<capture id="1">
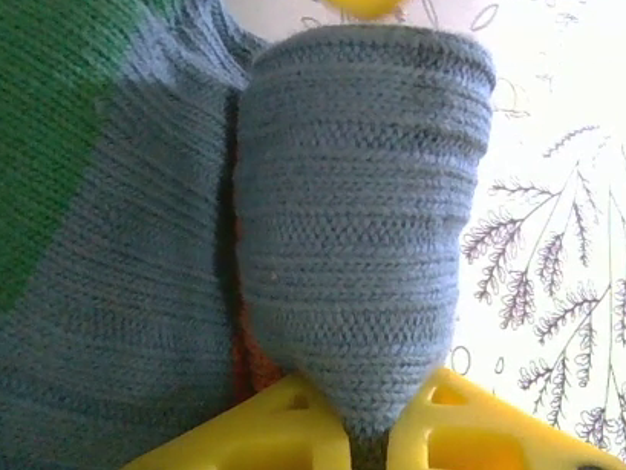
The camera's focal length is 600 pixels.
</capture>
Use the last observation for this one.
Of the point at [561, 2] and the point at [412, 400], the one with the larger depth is the point at [561, 2].
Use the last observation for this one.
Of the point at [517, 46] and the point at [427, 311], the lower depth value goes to the point at [427, 311].
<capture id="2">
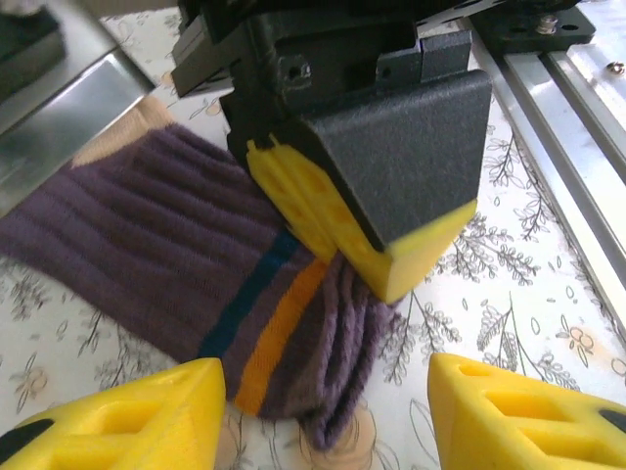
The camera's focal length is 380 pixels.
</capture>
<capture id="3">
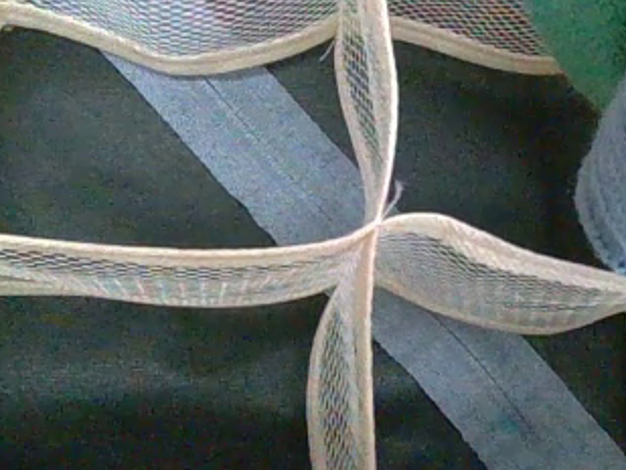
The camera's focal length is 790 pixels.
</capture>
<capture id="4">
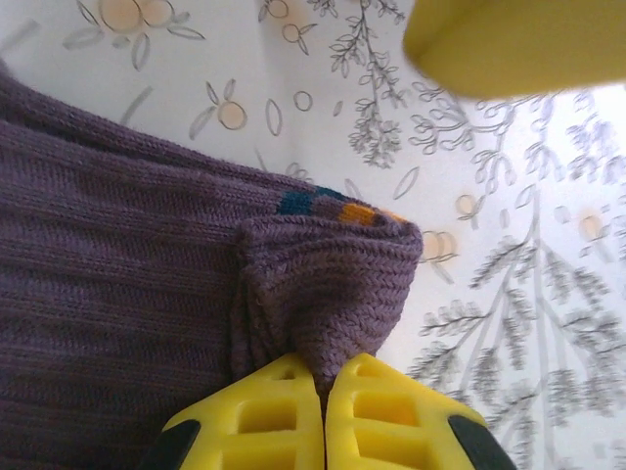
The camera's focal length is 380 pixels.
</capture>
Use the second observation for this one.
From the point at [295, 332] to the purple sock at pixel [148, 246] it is 2.9 inches.
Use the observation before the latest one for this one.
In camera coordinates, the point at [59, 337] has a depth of 7.2 inches.
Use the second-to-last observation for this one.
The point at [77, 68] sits 7.7 inches from the camera.
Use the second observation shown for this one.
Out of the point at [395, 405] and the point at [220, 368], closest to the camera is the point at [220, 368].
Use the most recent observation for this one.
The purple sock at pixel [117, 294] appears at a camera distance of 3.6 inches.
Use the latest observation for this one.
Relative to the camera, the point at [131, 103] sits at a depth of 4.1 inches.
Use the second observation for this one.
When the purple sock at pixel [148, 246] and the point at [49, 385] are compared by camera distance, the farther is the purple sock at pixel [148, 246].
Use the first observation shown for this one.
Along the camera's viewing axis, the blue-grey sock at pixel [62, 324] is 3.4 inches out.
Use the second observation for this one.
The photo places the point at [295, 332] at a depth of 5.2 inches.
